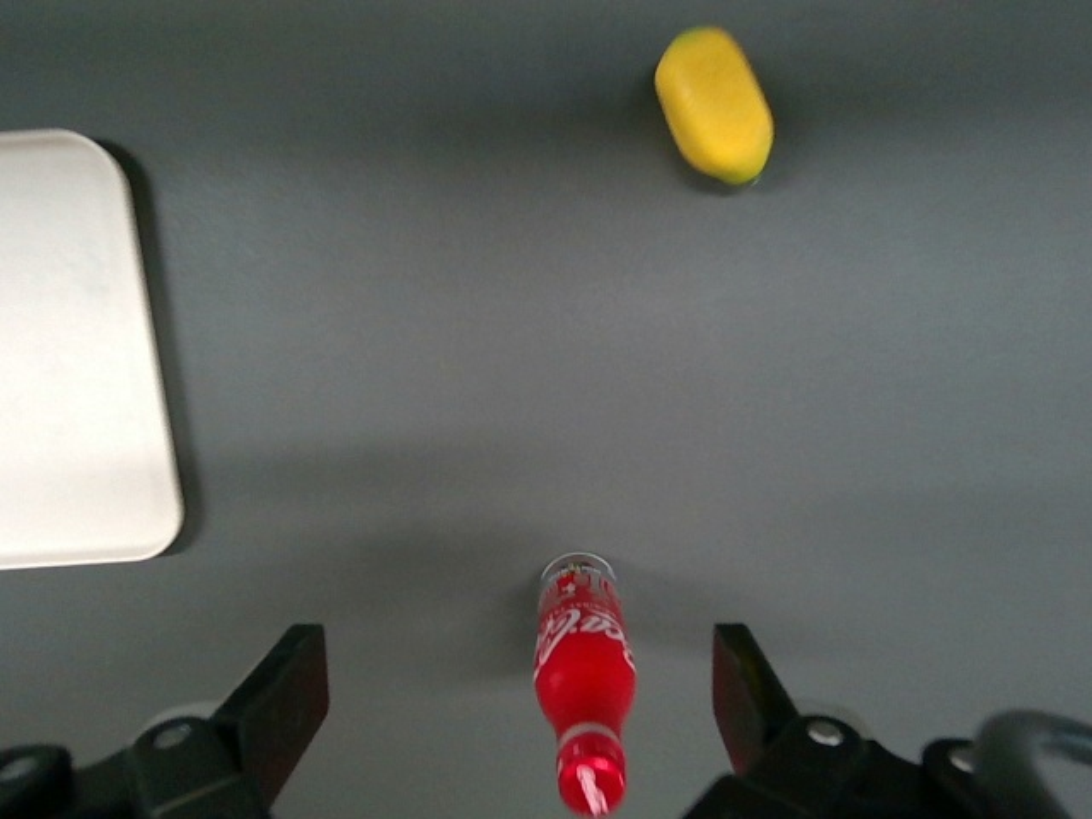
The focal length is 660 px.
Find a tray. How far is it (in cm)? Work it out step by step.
Position in the image: (69, 342)
Opposite edges: (92, 140), (92, 563)
Span in pixels = 563 - 140 = 423 px
Actual span: about 27.0 cm
Distance from the camera = focal length * actual span / span in pixels = 660 * 27.0 / 423 = 42.1 cm
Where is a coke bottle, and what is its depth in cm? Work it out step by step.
Position in the image: (584, 685)
Opposite edges: (534, 685), (637, 685)
Span in pixels = 637 - 534 = 103 px
Actual span: about 4.9 cm
Distance from the camera = focal length * actual span / span in pixels = 660 * 4.9 / 103 = 31.4 cm
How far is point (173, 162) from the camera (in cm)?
39.5
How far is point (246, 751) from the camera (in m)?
0.107
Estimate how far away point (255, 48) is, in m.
0.385
